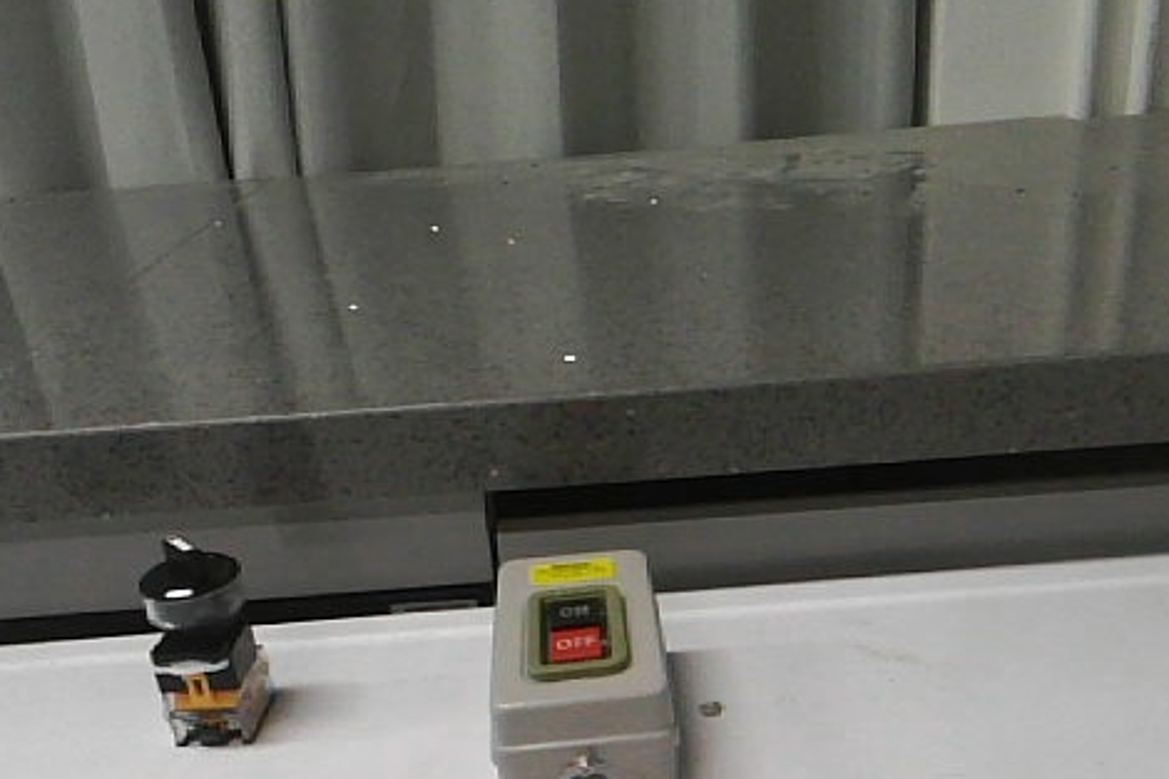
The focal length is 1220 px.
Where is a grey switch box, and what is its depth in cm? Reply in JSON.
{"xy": [585, 685], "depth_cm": 38.1}
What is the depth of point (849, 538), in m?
0.531
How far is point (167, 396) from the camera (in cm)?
51.8
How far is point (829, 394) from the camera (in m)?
0.484
